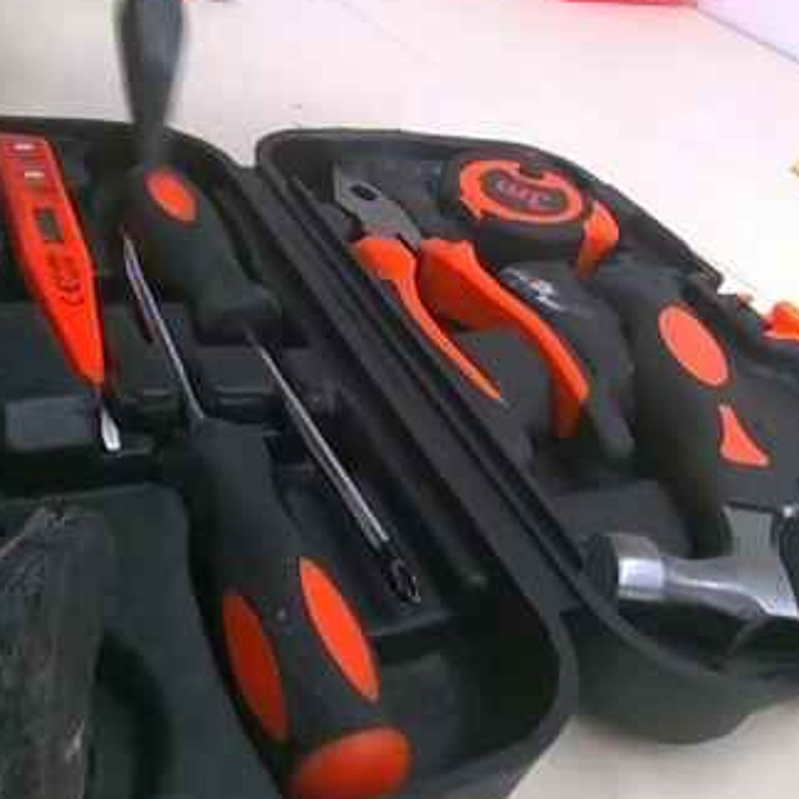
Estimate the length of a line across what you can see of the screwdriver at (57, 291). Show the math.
Physical size ≈ 1.7 cm
Edges: (35, 299), (96, 279)
Apparent size = √((96 − 35)² + (299 − 279)²) = 64 px
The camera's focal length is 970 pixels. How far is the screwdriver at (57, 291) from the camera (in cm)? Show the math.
Depth = focal length × physical size ÷ apparent size = 970 × 1.7 ÷ 64 = 25.8 cm
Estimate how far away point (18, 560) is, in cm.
7.8
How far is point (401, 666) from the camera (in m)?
0.197
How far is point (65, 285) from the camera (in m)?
0.242
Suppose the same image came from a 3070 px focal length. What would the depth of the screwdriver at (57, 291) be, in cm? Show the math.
Depth = focal length × physical size ÷ apparent size = 3070 × 1.7 ÷ 64 = 81.5 cm
